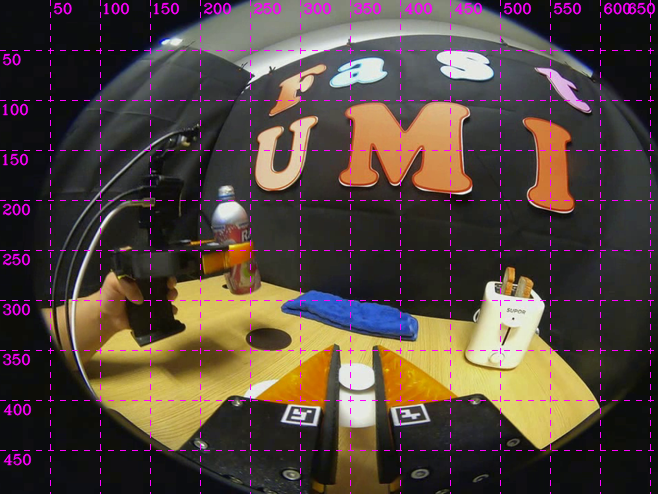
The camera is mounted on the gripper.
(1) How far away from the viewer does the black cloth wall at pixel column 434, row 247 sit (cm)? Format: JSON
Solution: {"answer_cm": 49.5}
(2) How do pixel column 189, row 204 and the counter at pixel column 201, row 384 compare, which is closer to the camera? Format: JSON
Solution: {"answer": "counter at pixel column 201, row 384"}
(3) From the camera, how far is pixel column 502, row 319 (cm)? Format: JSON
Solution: {"answer_cm": 25.5}
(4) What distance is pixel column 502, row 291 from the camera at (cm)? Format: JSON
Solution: {"answer_cm": 32.6}
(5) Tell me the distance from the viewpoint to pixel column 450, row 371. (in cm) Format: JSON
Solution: {"answer_cm": 29.4}
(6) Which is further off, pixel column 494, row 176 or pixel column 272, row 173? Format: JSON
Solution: {"answer": "pixel column 272, row 173"}
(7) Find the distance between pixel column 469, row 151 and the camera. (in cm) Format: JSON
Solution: {"answer_cm": 39.7}
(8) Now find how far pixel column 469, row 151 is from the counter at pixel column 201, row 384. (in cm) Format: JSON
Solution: {"answer_cm": 74.9}
